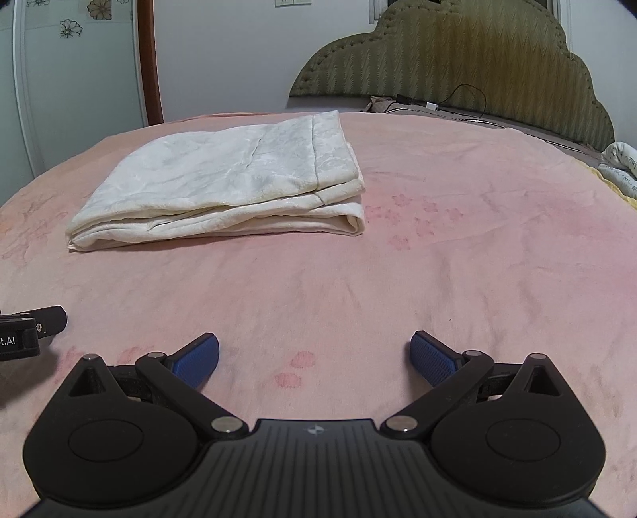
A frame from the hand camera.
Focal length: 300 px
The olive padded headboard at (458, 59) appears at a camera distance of 101.8 cm.
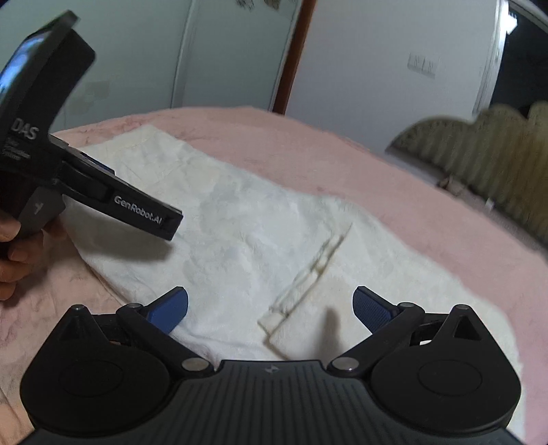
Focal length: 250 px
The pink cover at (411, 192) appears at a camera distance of 55.1 cm.
